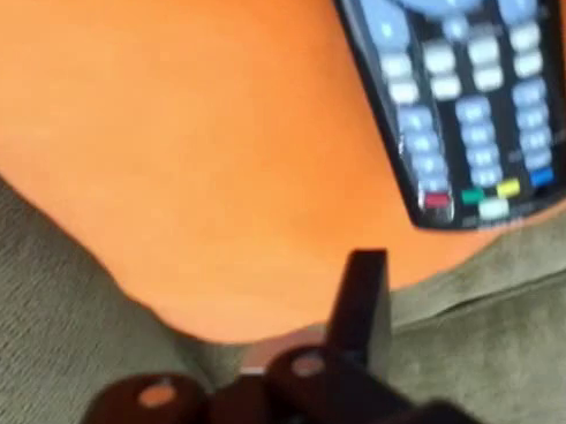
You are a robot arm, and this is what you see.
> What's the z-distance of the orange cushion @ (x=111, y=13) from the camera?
approx. 0.211 metres
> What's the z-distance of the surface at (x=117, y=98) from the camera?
approx. 0.230 metres
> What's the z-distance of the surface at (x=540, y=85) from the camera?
approx. 0.186 metres
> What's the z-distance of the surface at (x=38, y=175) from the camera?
approx. 0.256 metres
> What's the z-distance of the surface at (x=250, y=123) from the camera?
approx. 0.237 metres
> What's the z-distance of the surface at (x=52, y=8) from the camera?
approx. 0.210 metres
